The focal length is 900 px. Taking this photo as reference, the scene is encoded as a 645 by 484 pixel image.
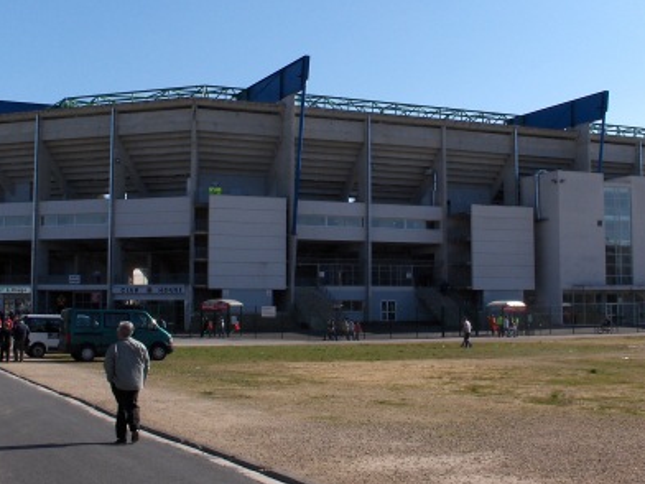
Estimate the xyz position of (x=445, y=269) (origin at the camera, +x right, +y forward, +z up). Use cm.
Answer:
(1001, 7289, -221)

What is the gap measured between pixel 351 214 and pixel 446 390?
4863 centimetres

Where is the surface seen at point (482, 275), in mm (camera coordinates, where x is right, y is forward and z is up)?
(12825, 71320, -2692)

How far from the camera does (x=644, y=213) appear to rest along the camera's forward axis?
75.2 meters

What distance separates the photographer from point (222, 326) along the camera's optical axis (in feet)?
194

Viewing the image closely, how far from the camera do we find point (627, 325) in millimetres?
72708

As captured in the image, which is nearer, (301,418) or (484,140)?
(301,418)

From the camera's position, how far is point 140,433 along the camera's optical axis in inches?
563

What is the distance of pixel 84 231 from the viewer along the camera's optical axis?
67.6 m

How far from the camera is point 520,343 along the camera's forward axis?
163 feet

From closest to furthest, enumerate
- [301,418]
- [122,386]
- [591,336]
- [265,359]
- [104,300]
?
[122,386], [301,418], [265,359], [591,336], [104,300]

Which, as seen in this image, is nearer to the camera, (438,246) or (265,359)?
(265,359)

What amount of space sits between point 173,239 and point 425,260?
70.3 feet

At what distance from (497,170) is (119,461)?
69277 mm

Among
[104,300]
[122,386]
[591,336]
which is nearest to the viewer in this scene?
[122,386]

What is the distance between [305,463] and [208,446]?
186 cm

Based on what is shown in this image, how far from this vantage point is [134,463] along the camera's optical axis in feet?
36.8

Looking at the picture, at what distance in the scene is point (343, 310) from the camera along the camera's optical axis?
219 ft

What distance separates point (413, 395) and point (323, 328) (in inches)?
1622

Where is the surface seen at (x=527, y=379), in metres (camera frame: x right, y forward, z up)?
(5.70, 24.87, -3.82)

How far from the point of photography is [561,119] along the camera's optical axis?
7914 centimetres

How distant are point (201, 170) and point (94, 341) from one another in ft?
118

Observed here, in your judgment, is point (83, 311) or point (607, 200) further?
point (607, 200)
